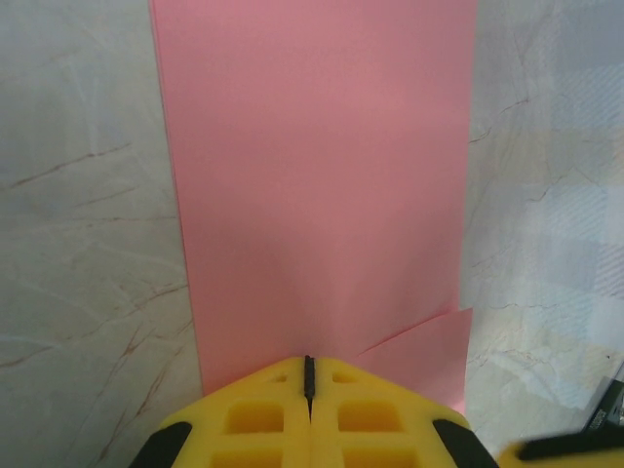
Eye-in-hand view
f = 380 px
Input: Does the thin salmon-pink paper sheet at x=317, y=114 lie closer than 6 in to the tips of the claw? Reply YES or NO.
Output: YES
